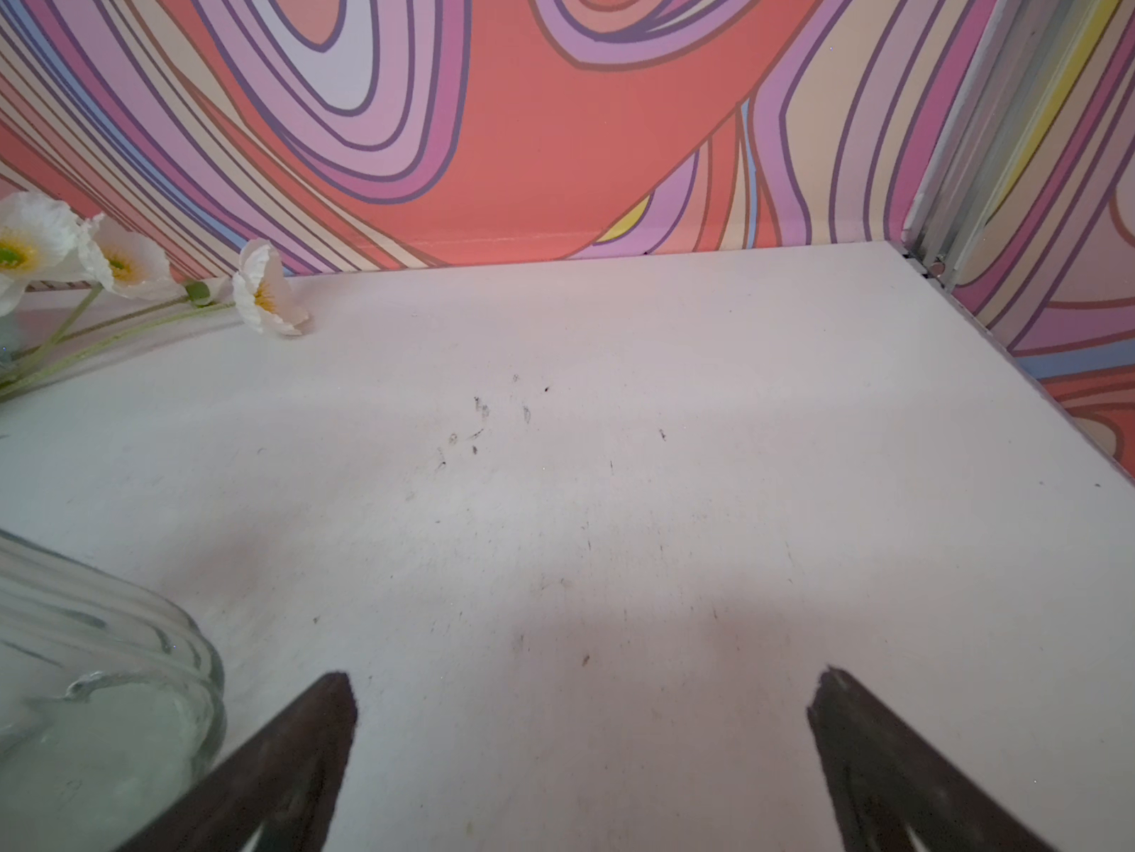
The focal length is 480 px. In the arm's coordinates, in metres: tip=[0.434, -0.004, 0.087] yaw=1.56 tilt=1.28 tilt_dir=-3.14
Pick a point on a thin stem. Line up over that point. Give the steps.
Thin stem: at (54, 368)
Where the gripper would land: (590, 792)
Gap right in the image ≈ -0.343 m
Gap up in the image ≈ 0.217 m
Image right, in the arm's axes = (cos(yaw), sin(yaw)) = (cos(1.56), sin(1.56)) = (0.011, 1.000)
Image up, in the arm's axes = (-sin(yaw), cos(yaw)) = (-1.000, 0.011)
Move = gap right · image right + gap up · image up = -0.343 · (0.011, 1.000) + 0.217 · (-1.000, 0.011) = (-0.221, -0.341) m
Target = tip + move = (0.434, -0.004) + (-0.221, -0.341) = (0.213, -0.345) m
Length of the move = √((-0.221)² + (-0.341)²) = 0.406 m
Already lined up (within 0.02 m)? 0.406 ≥ 0.02, so no
